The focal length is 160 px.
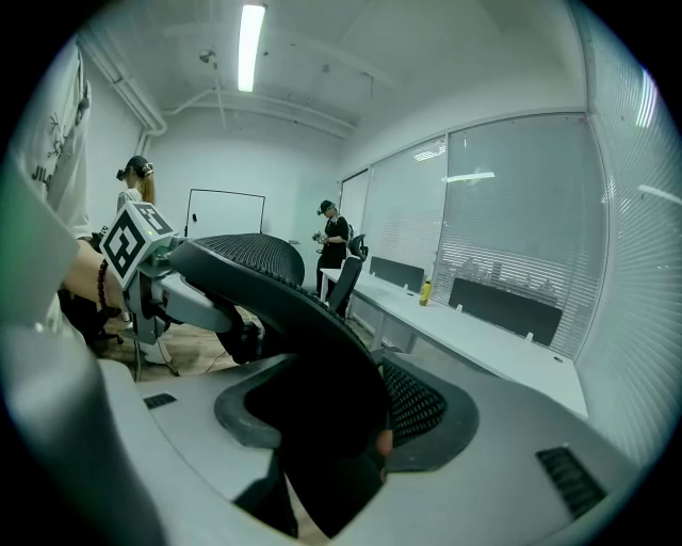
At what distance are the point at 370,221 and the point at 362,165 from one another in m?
0.997

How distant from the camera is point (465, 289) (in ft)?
3.512

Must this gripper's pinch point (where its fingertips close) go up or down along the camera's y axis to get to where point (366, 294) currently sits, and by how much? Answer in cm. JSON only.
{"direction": "down", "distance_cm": 11.7}

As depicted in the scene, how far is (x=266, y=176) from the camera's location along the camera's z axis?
98.46 inches

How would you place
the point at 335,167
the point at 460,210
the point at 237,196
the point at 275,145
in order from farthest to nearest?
the point at 335,167
the point at 275,145
the point at 237,196
the point at 460,210

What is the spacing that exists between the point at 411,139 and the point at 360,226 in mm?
1339

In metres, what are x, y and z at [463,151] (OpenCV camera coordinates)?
(1.049, -1.064, 1.014)

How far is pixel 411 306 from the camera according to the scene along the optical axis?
3.613ft

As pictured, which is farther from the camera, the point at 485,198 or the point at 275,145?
the point at 275,145

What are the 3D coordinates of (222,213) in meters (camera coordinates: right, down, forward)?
(-1.884, -0.927, 2.078)

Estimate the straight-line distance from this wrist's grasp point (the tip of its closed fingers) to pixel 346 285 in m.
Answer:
0.995

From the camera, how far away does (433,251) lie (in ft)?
4.441

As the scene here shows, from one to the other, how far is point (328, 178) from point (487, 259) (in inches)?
118.01

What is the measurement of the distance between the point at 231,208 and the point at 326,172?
6.213 ft

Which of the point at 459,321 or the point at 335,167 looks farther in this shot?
the point at 335,167

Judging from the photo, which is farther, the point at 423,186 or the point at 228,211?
the point at 228,211

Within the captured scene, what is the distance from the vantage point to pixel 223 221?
6.932 feet

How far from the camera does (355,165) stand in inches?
97.45

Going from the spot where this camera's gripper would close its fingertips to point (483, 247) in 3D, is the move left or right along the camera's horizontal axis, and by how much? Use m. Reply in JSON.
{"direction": "right", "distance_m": 1.046}

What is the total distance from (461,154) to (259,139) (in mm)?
3193

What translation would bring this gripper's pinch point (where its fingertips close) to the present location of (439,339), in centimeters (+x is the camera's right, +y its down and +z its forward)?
(47.8, 27.2, 58.1)

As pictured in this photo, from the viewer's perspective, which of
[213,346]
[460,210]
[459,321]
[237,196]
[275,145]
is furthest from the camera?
[275,145]

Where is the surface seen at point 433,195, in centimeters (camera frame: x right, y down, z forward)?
(85.2, -73.6, 132.5)

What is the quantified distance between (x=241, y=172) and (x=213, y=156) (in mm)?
634

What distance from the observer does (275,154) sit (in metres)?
2.447

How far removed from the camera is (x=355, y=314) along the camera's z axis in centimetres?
249.8

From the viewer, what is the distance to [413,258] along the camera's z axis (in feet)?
5.059
